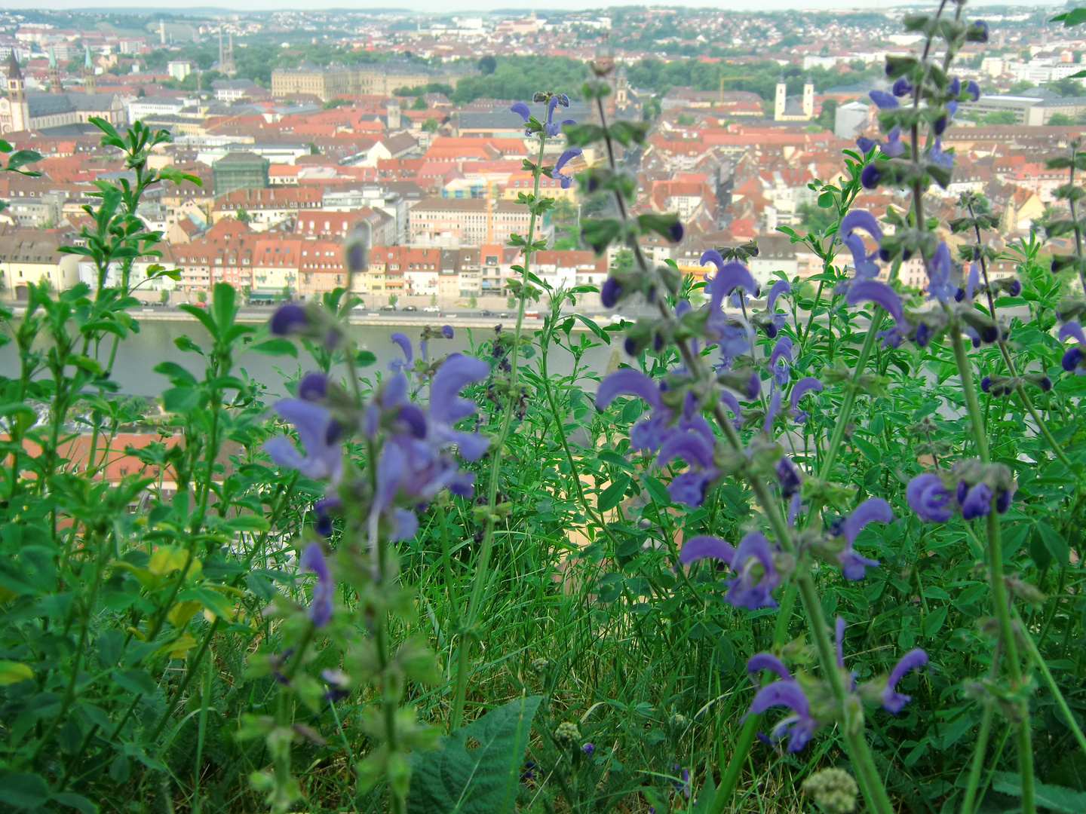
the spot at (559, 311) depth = 82 cm
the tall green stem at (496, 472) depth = 68 cm
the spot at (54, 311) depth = 57 cm
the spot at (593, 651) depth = 77 cm
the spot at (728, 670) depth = 70 cm
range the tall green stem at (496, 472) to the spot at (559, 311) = 17 cm
